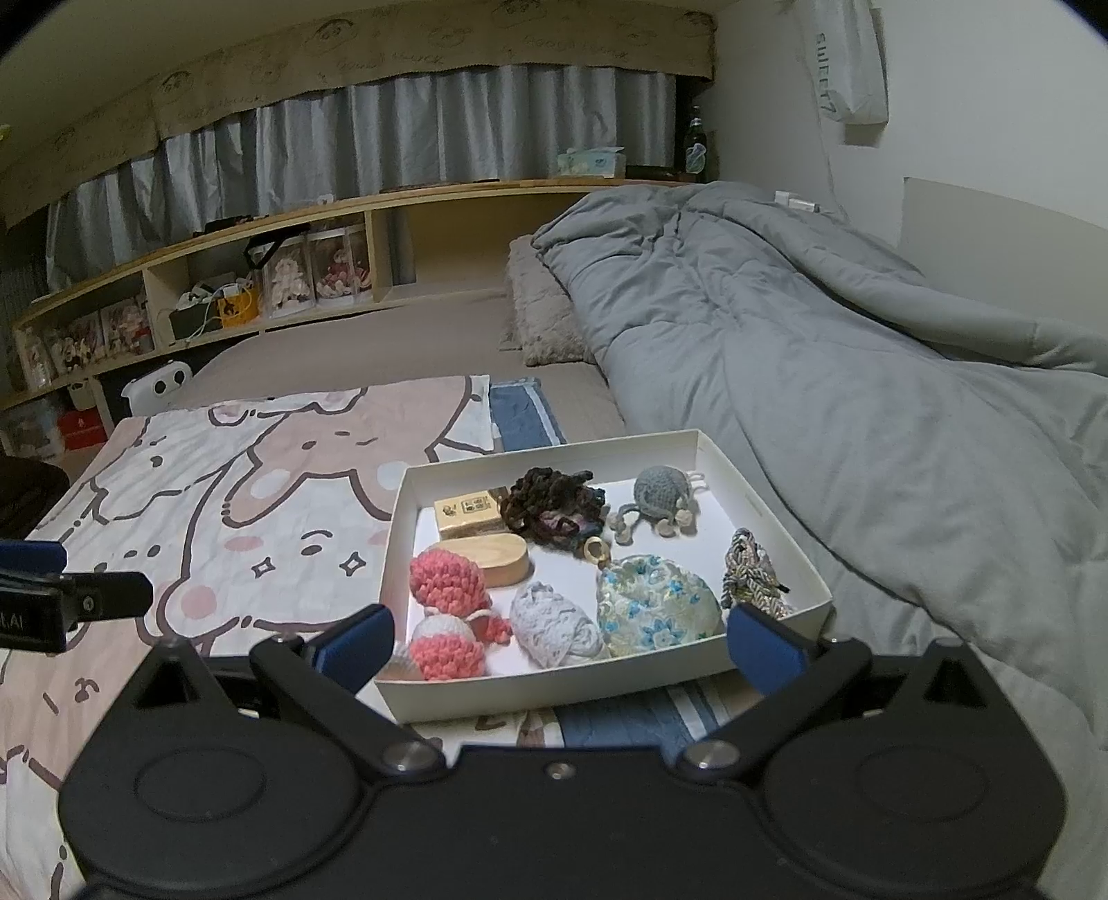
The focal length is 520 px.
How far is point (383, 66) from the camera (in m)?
1.072
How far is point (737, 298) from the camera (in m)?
0.691
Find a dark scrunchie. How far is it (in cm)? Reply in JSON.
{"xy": [554, 501], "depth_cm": 45.5}
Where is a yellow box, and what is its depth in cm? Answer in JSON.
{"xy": [467, 516], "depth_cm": 46.8}
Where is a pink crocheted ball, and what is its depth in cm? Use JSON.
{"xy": [447, 578], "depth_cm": 34.9}
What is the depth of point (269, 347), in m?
1.059
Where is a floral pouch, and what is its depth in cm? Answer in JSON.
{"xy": [655, 610], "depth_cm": 35.1}
